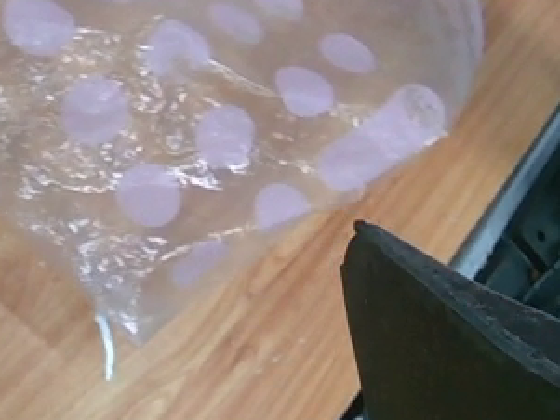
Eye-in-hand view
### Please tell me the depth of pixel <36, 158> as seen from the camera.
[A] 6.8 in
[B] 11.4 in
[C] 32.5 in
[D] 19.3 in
[B] 11.4 in

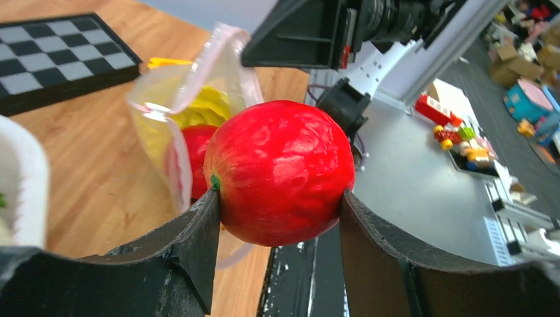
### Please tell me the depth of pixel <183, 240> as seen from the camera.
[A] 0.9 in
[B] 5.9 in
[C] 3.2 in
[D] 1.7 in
[C] 3.2 in

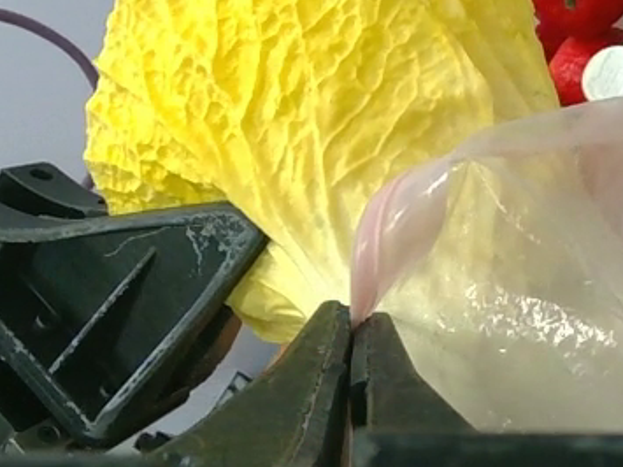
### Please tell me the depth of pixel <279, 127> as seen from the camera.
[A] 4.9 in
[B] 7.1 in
[B] 7.1 in

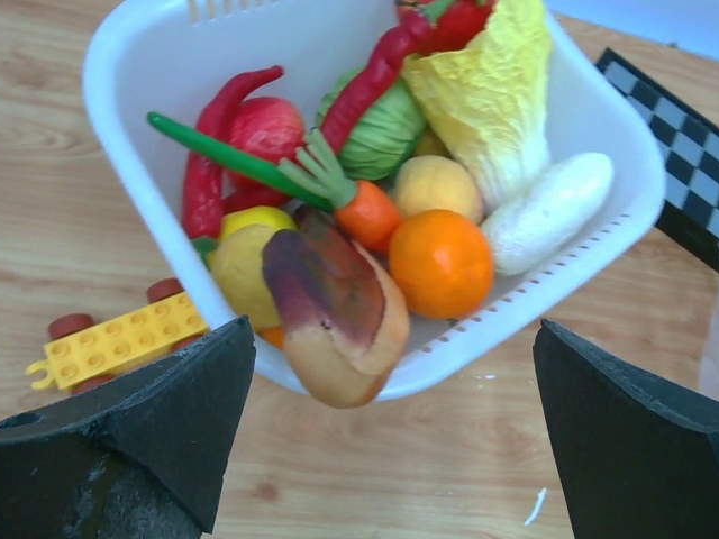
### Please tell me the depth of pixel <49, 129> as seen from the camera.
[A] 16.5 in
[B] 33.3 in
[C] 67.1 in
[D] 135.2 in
[A] 16.5 in

